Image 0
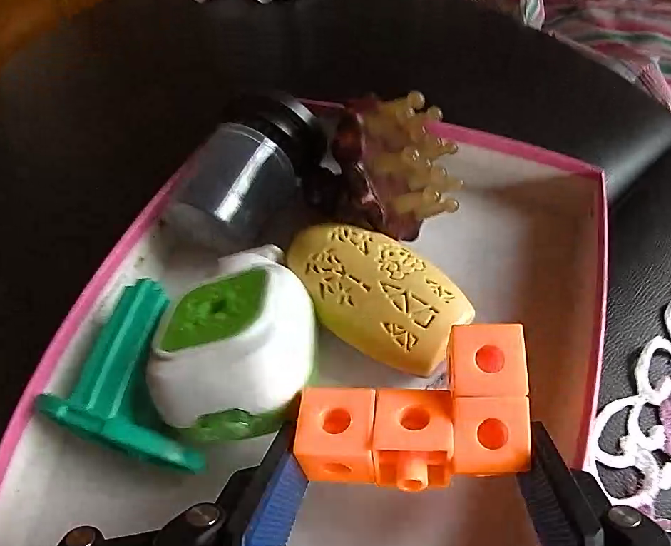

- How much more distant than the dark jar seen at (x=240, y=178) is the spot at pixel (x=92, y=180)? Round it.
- The spot at pixel (x=92, y=180) is 4 in farther back.
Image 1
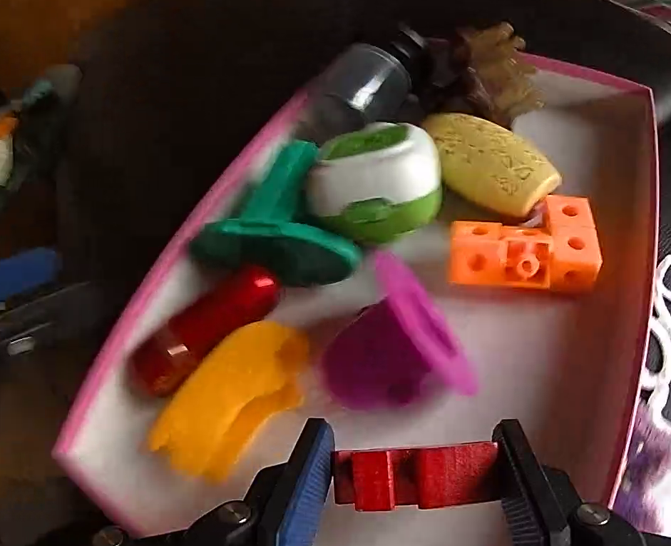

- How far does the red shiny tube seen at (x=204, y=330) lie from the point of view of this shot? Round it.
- Around 6 in.
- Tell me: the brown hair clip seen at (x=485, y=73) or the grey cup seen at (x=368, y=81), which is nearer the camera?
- Pretty sure it's the brown hair clip.
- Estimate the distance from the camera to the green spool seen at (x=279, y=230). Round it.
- It's roughly 6 in from the lens.
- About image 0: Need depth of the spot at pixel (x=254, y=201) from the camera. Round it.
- 7 in, roughly.
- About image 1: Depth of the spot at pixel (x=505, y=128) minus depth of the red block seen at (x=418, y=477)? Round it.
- About 4 in further away.
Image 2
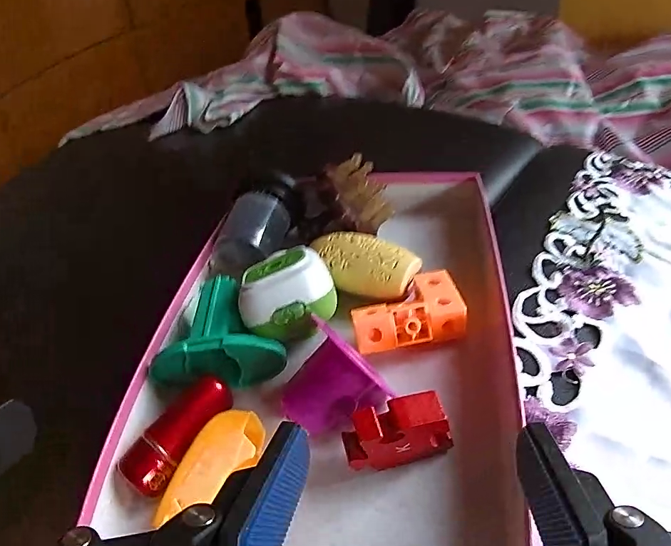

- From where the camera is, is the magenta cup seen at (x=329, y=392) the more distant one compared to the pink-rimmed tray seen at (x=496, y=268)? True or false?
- False
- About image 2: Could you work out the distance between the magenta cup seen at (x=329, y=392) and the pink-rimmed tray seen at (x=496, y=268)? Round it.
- I get 5 in.
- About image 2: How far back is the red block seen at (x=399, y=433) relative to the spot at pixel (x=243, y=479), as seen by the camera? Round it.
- 3 in.
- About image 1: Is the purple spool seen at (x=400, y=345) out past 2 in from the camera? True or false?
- True
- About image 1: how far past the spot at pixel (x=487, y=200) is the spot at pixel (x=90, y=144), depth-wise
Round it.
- By about 6 in.
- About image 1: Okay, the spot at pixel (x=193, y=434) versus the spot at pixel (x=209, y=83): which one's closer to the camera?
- It looks like the spot at pixel (x=193, y=434) is nearer.
